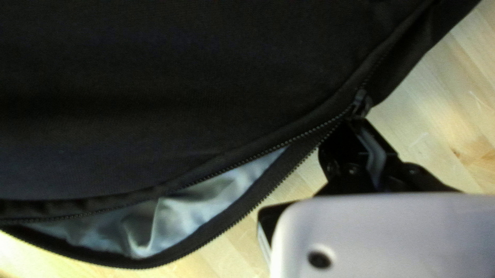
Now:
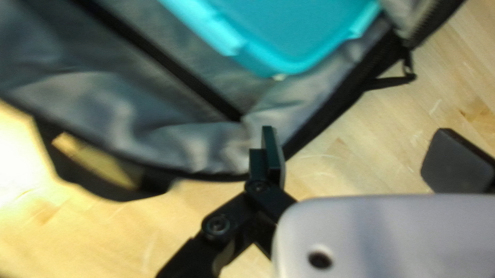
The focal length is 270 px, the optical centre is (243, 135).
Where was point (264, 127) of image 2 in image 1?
moved
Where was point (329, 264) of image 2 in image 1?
on the gripper
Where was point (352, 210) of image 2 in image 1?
on the gripper
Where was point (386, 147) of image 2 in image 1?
hidden
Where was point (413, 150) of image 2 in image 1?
hidden
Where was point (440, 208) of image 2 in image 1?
on the gripper
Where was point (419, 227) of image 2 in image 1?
on the gripper
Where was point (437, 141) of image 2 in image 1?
moved
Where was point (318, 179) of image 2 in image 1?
hidden
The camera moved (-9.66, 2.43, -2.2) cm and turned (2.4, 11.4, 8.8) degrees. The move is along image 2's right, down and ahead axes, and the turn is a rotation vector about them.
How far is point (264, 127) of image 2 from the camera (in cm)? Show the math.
Same point in image 1: it moved, so can't triangulate
Estimated depth ≈ 13.8 cm
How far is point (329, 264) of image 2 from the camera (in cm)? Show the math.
Same point in image 1: it moves with the camera, so can't triangulate
Estimated depth ≈ 6.3 cm
